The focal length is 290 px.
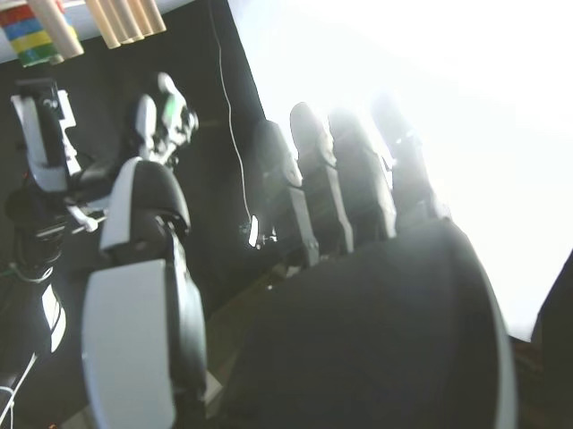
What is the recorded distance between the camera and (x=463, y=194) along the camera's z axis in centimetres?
49.4

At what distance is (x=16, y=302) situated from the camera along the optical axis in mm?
296

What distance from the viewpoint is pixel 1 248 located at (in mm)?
704

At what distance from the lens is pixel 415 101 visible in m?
0.48

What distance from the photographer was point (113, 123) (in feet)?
2.53
